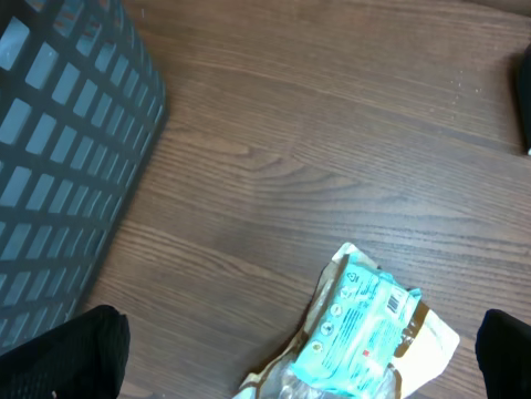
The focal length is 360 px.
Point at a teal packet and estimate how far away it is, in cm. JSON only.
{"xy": [344, 358], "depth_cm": 33.0}
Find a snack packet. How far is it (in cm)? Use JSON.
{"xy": [374, 344], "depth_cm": 33.2}
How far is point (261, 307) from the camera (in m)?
0.388
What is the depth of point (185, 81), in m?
0.432
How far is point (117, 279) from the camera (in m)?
0.400
